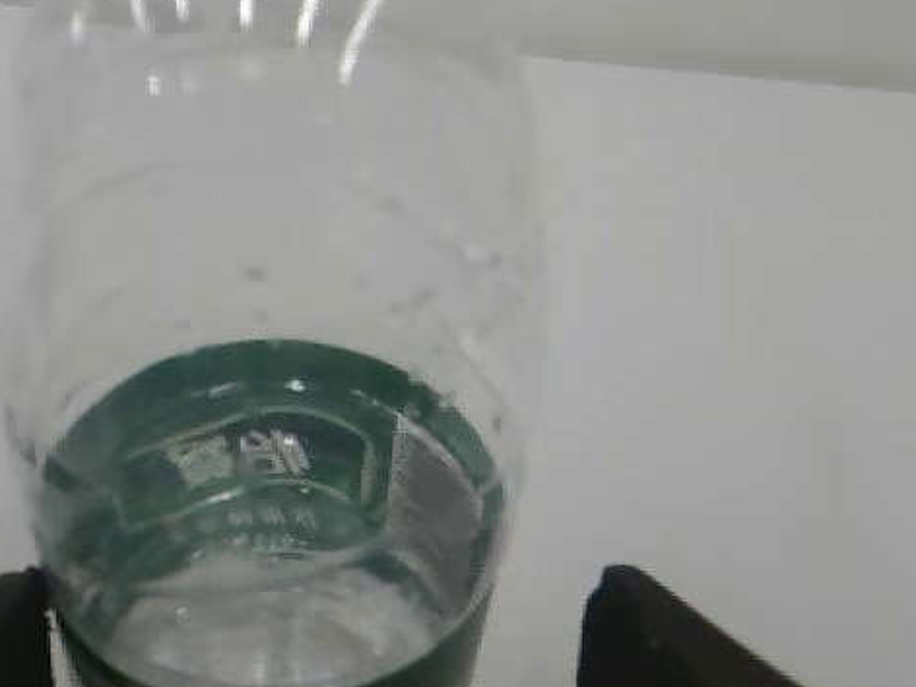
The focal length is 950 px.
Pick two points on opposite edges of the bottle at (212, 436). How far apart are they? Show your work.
True size ≈ 12.8 cm
Edges: (10, 436), (524, 436)
Apparent size = 524 − 10 = 514 px
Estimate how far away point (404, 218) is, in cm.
31.0
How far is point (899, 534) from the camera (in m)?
0.219
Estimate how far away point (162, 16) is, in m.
0.425
